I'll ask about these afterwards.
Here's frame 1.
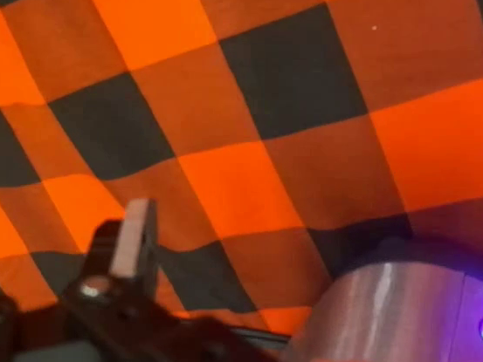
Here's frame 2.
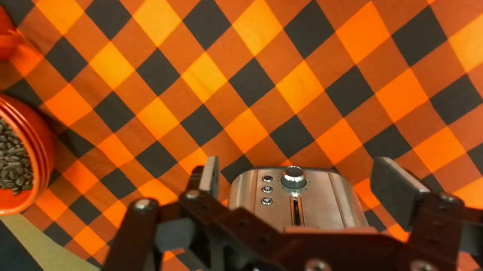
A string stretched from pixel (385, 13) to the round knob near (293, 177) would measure 182 mm.
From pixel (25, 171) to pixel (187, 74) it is 247 mm.
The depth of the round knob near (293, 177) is 274 mm.
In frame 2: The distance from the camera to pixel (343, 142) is 320 mm.
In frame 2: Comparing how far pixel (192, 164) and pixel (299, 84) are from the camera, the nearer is pixel (299, 84).
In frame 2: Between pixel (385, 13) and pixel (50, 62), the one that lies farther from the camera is pixel (50, 62).
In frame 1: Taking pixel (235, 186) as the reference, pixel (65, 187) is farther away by 40 mm.
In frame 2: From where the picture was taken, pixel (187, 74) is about 314 mm away.
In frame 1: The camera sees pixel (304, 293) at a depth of 262 mm.
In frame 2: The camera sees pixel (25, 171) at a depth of 353 mm.
